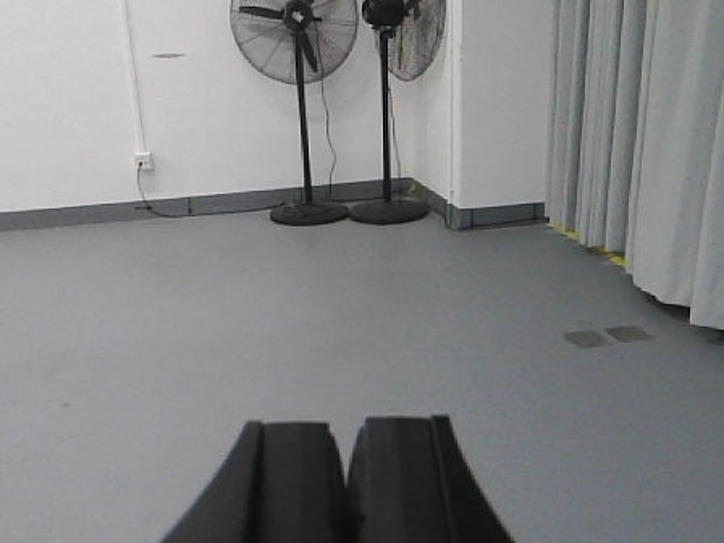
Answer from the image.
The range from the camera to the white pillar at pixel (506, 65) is 3.386 m.
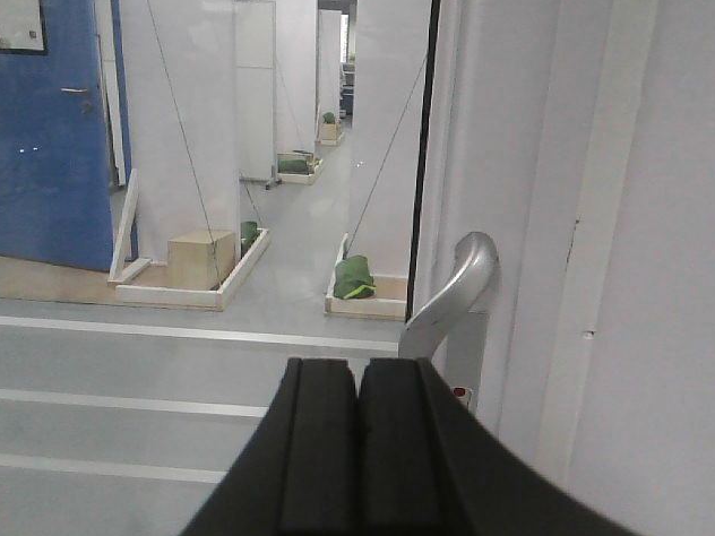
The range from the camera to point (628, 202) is 0.381 m.
